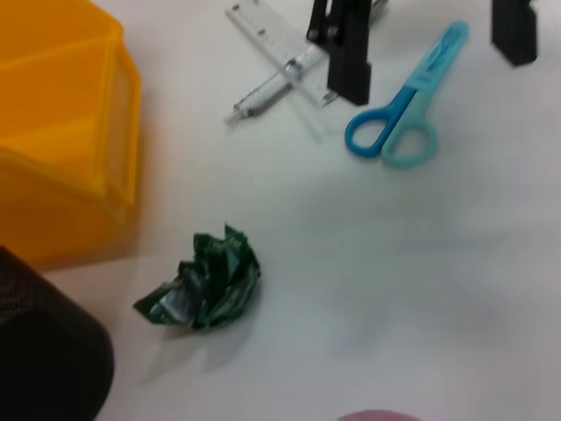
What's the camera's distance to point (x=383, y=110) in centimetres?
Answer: 32.2
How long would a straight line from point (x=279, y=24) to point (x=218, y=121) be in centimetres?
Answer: 9.5
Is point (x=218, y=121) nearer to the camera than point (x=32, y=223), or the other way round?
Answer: point (x=32, y=223)
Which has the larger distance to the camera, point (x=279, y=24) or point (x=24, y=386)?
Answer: point (x=279, y=24)
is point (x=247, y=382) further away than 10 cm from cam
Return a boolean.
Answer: True
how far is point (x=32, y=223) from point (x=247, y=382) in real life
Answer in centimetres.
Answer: 13.7
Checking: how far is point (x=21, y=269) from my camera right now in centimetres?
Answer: 22.2
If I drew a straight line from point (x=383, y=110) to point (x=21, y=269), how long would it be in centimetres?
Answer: 21.4
